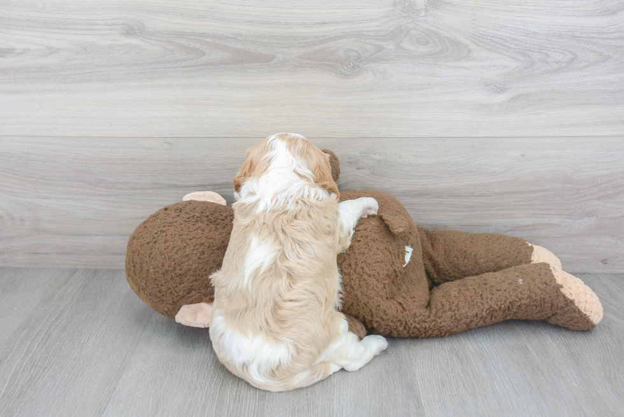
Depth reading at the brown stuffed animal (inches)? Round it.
Around 25 in.
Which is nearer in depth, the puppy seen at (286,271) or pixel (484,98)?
The puppy seen at (286,271) is the nearer one.
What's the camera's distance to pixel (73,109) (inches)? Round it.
I'd estimate 29 in.
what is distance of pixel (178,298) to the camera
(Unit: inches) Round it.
Looks like 26 in.
